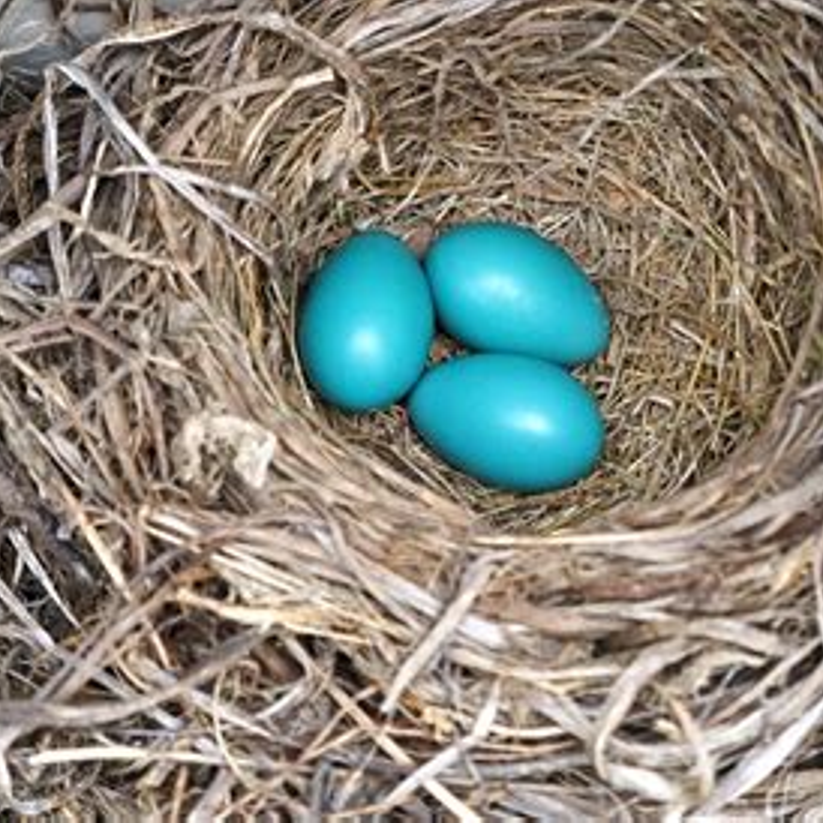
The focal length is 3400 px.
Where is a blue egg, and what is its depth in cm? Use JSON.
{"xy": [509, 422], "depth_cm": 49.0}
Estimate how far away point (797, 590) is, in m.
0.450
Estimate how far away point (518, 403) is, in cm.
49.1
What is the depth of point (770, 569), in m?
0.448
